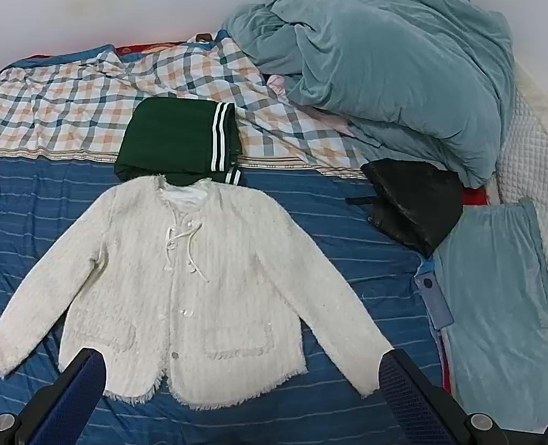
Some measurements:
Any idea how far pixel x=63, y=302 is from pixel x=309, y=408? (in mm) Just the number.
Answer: 648
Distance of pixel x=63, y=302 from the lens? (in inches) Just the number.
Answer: 26.4
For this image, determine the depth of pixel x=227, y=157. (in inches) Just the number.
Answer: 38.3
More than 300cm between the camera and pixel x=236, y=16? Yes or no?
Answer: no
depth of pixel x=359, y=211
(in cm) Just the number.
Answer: 104.9
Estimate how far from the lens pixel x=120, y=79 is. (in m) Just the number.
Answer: 1.220
